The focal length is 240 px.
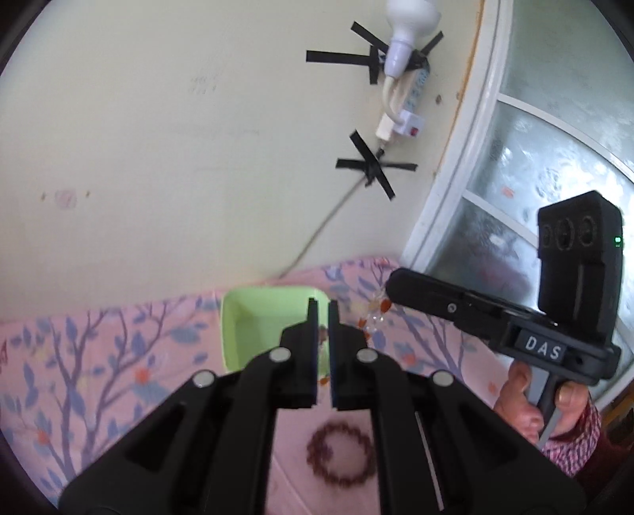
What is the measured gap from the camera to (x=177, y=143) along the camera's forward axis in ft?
0.785

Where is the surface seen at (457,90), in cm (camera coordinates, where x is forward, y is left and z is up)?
(43.5, -33.7, 39.6)

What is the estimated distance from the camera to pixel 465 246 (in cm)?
56.5

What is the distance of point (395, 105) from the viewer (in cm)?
33.9

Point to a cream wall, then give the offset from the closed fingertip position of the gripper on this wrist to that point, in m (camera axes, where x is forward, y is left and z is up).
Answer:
(158, 138), offset (0.091, 0.191, 0.168)

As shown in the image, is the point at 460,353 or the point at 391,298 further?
the point at 460,353

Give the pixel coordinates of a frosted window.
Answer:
(534, 159)

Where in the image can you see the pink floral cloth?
[118, 356]

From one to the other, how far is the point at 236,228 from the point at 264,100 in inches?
7.66

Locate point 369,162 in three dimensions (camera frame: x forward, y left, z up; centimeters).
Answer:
(42.0, -8.9, 16.2)

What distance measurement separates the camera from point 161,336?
30.7cm

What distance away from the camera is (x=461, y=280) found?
1.925 feet

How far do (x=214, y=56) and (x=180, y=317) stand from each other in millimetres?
385

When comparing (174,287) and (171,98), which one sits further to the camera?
(174,287)

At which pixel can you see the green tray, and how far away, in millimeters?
(237,332), 359 millimeters

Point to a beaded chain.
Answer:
[372,316]

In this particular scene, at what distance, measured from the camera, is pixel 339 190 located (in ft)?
1.416

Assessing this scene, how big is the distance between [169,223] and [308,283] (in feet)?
0.975

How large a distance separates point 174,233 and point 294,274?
257mm

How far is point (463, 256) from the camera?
1.892 ft

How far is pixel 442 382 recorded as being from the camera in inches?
2.39

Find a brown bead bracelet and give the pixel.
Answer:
(341,455)

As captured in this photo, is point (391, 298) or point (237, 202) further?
point (237, 202)
